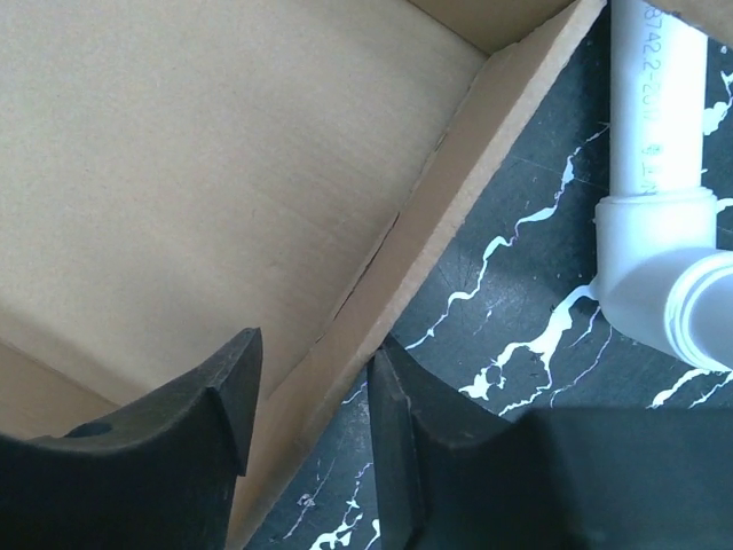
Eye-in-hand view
(1) Could you estimate how far the surface at (265, 94) is from the camera? Use inches. A rough figure will do. Reply in plain English.
Solution: It's roughly 7 inches from the lens.
(2) the depth at the surface at (481, 70)? Use inches. A rough figure will do. Reply in plain English.
Solution: It's 7 inches away.
(3) Is the surface at (707, 368) more distant from the camera than 11 inches? Reply YES or NO.
Solution: NO
(4) Tell me the distance from the viewpoint to the surface at (370, 227). Use inches. A rough figure will do. Reply in plain English.
Solution: Its depth is about 7 inches.
(5) Please tell me the depth of the surface at (614, 122) as seen from the camera. Use inches. A rough figure will do. Reply in plain English.
Solution: Maybe 6 inches.
(6) How much distance separates the camera from the surface at (426, 132)? Use inches. A rough figure will do. Reply in plain English.
Solution: About 7 inches from the camera.
(7) Calculate the distance from the surface at (481, 70) to the surface at (614, 122). Use inches. A rough figure will do. Reply in plain English.
Solution: Roughly 2 inches.
